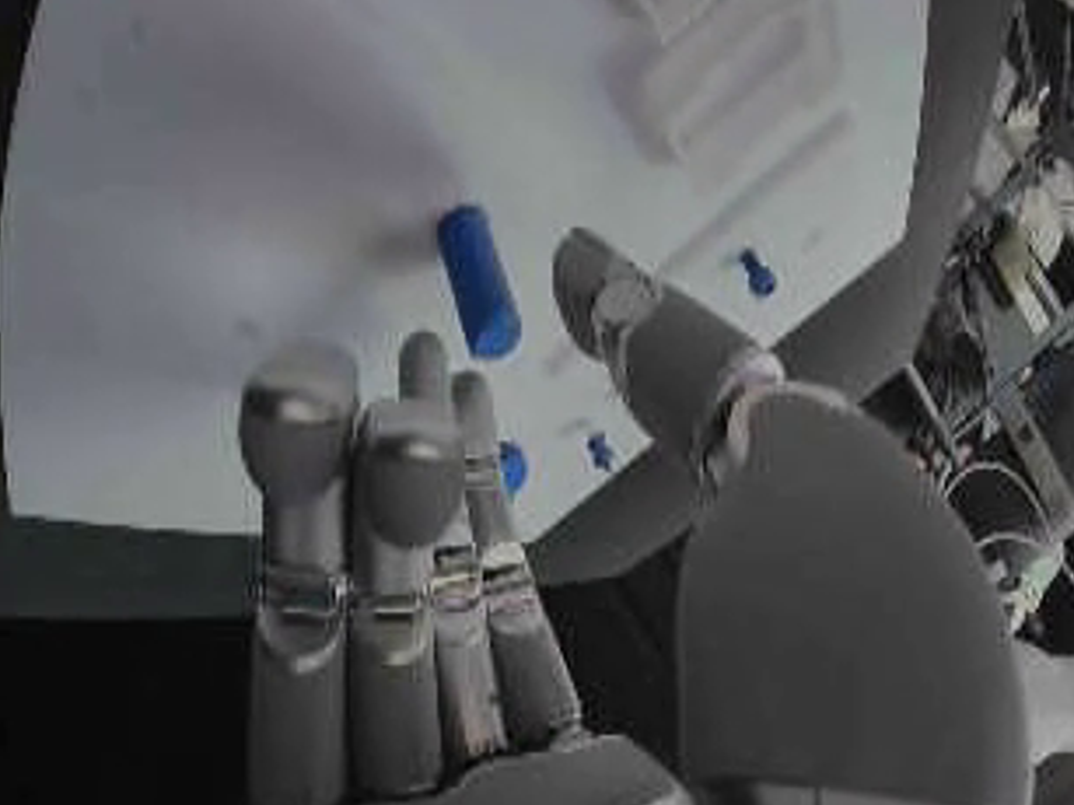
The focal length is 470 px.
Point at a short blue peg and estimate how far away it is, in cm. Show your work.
Position in the image: (481, 278)
Opposite edges: (455, 207), (501, 357)
Apparent span = √((501 - 455)² + (357 - 207)²) = 157 px
Physical span ≈ 4.3 cm
Depth = focal length · physical span / apparent span = 470 · 4.3 / 157 = 12.9 cm
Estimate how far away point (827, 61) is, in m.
0.143
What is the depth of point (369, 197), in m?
0.120
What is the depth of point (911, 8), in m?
0.131
